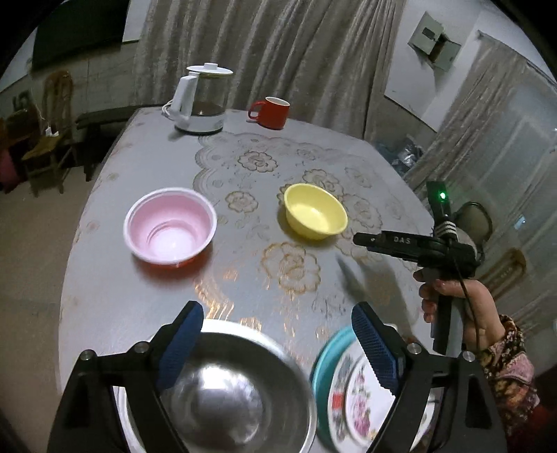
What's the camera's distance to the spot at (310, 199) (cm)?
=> Roughly 39.0 centimetres.
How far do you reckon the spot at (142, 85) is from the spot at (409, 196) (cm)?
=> It's about 189.4 centimetres.
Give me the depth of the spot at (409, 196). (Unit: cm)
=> About 65.3 centimetres.
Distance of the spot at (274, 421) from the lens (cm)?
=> It's about 16.6 centimetres away.
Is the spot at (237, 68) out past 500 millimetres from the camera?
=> yes
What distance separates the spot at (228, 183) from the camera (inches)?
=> That's 14.9 inches.
